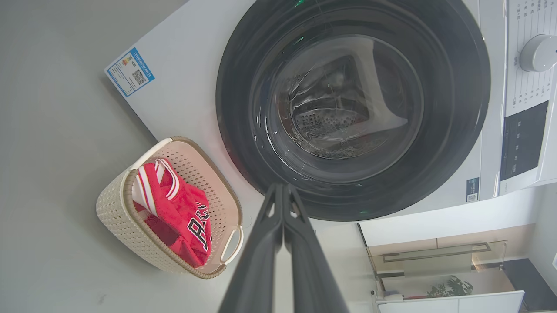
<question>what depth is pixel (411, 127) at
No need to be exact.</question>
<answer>16 inches</answer>
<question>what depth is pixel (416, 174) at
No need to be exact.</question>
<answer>16 inches</answer>
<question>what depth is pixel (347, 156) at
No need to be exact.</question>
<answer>19 inches</answer>
